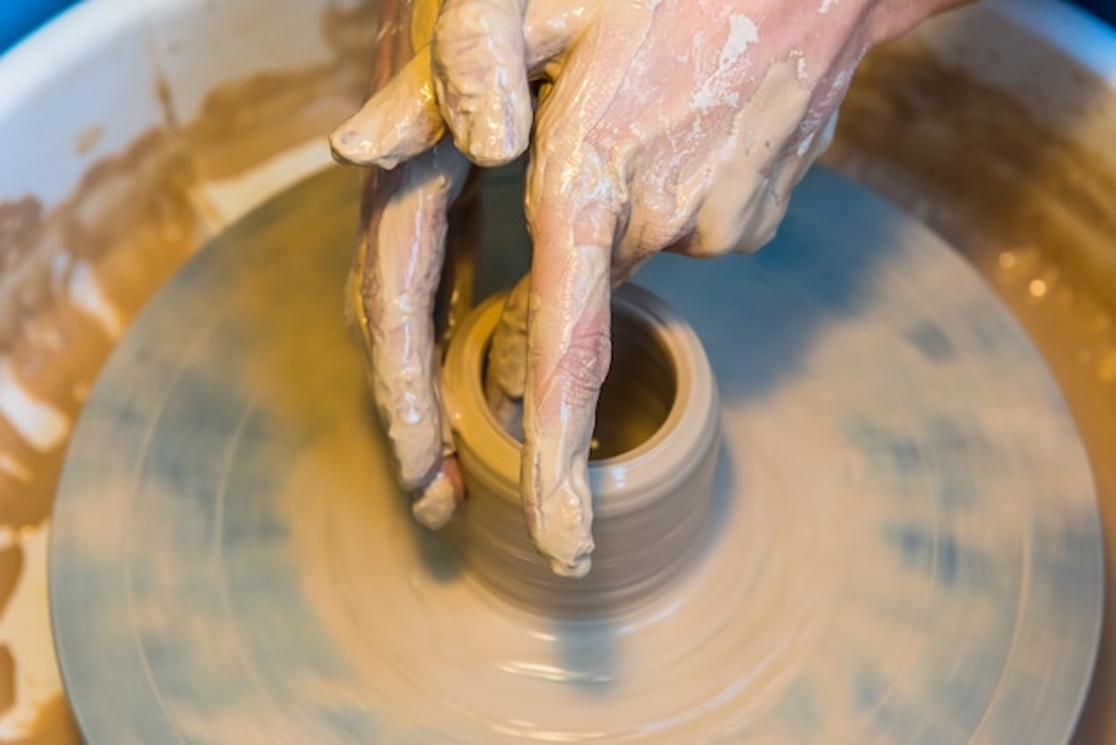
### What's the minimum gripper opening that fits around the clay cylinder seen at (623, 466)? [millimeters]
66 millimeters

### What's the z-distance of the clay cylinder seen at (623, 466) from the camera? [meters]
0.420 meters

